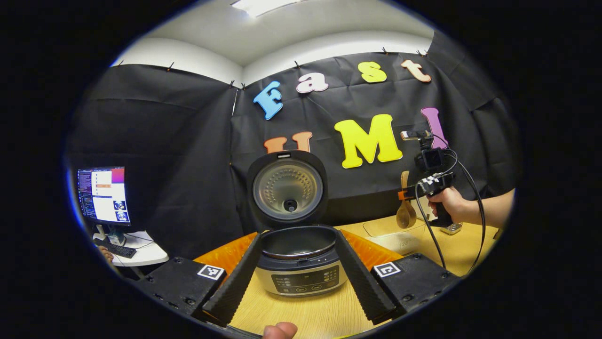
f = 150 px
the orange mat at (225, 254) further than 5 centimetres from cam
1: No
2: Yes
2
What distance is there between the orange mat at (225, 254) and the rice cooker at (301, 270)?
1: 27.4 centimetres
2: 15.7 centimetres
2
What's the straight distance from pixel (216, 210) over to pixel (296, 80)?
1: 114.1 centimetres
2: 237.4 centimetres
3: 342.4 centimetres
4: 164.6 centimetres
1
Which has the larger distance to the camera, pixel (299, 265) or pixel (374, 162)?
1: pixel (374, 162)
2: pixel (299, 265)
1
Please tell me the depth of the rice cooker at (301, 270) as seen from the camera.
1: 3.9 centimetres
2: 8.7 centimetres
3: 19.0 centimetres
3
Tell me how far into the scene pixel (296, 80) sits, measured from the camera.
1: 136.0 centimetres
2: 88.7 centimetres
2
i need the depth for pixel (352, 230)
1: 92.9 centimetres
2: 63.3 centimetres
2
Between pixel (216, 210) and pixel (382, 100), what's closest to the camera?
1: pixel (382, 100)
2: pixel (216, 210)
1
